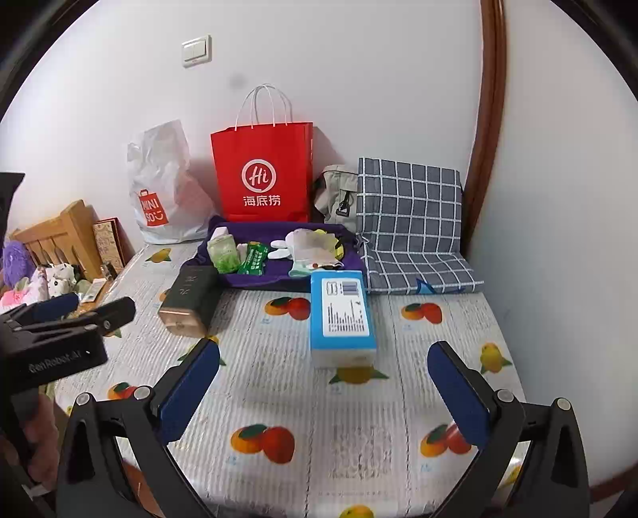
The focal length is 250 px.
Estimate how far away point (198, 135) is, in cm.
55.7
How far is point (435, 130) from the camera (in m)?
0.553
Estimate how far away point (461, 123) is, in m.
0.528
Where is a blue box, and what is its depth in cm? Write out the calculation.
Pixel: (343, 315)
Edges: (309, 319), (371, 319)
Size in the image = 371 - 309 = 62 px
True size ≈ 9.0 cm
Distance from the camera = focal length · true size / size in the image = 250 · 9.0 / 62 = 36.3 cm
